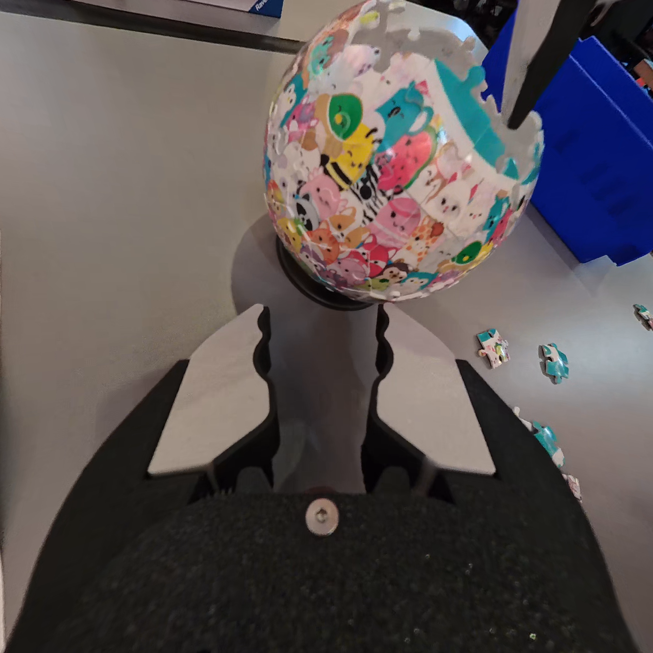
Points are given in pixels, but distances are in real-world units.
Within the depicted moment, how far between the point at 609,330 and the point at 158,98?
487 millimetres

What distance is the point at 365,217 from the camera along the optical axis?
0.323 ft

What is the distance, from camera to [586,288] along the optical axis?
0.327 metres

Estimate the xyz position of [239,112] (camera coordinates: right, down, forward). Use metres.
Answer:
(-0.070, -0.173, 0.221)

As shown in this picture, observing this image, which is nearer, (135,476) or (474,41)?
(135,476)

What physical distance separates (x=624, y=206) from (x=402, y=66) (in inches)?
14.20

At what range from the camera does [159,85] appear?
0.658ft

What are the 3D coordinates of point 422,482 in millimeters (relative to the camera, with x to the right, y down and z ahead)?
(23, 37, 65)

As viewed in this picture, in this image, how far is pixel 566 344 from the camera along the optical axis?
0.272 metres

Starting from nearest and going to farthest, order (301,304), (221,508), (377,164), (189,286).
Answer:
(221,508), (377,164), (189,286), (301,304)

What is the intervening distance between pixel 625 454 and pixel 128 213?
430 millimetres

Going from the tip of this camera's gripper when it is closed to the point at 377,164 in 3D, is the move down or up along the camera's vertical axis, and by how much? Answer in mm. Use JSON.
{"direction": "up", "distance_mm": 43}

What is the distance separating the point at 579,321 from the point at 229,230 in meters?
0.362

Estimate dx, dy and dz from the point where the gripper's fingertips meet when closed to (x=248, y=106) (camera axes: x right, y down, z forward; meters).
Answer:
(-0.064, -0.173, 0.085)

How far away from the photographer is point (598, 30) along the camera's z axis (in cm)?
121.3

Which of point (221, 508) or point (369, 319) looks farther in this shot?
point (369, 319)

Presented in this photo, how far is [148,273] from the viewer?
0.497 ft

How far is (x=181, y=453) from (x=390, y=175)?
0.325 feet

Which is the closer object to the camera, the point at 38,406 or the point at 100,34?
the point at 38,406

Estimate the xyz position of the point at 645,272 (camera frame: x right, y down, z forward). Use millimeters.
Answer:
(480, -82, 412)

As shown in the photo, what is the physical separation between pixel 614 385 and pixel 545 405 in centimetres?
11.9

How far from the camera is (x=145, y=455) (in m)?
0.063

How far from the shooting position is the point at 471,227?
102mm

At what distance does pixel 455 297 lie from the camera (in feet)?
0.777

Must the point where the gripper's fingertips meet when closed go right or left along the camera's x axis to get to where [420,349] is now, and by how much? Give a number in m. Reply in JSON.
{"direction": "right", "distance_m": 0.034}

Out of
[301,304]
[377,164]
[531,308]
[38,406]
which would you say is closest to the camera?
[377,164]

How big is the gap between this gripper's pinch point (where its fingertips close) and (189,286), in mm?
80
